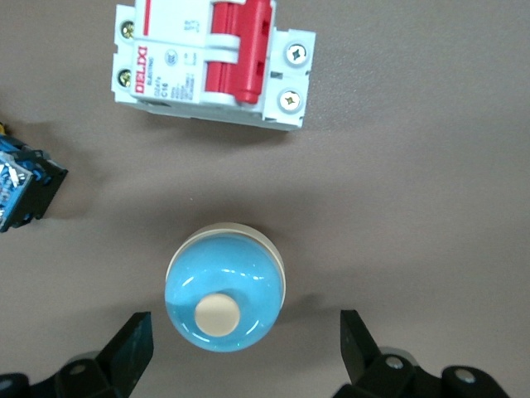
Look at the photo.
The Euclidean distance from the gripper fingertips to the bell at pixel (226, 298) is 2.8 cm.
